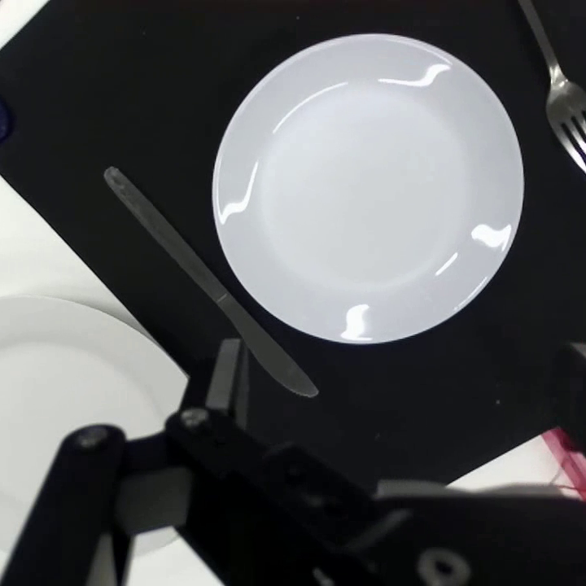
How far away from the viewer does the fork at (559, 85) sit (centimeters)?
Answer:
about 33.2 centimeters
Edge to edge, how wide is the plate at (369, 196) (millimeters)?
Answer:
about 193 millimeters
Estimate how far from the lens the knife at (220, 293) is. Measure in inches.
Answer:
about 15.5 inches
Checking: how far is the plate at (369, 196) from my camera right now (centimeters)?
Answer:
about 36.1 centimeters
